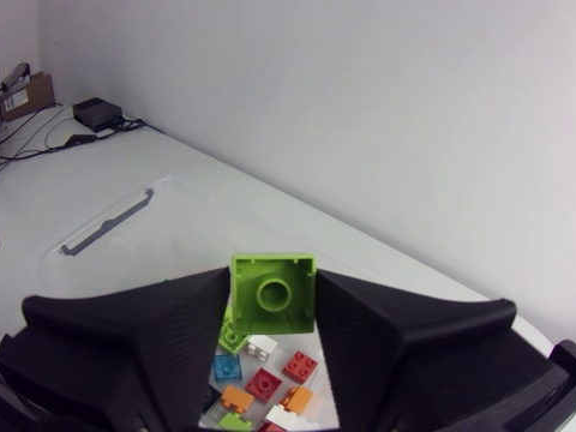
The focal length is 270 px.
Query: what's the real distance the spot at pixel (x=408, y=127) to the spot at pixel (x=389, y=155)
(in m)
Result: About 0.062 m.
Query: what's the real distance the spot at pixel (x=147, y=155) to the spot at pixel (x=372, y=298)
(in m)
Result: About 0.702 m.
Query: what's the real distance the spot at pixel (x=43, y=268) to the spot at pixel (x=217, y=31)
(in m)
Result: About 0.543 m.
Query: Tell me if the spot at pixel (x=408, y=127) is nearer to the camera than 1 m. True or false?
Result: True
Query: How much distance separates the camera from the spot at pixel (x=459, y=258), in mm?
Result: Roughly 456 mm.
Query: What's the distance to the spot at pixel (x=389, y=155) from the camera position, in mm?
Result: It's roughly 441 mm from the lens.
